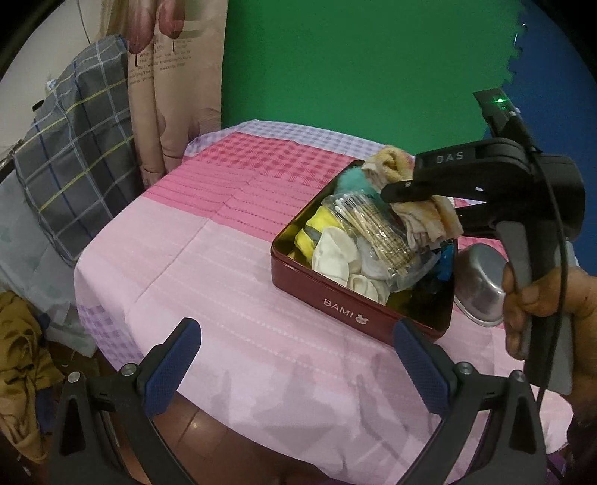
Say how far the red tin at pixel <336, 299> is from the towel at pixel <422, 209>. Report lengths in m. approx 0.103 meters
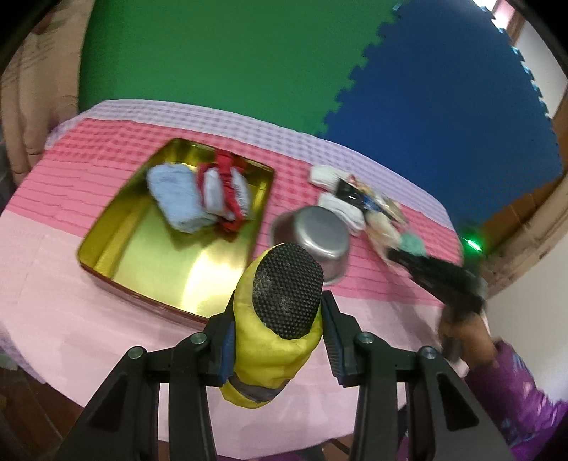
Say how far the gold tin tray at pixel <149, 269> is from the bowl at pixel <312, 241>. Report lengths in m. approx 0.197 meters
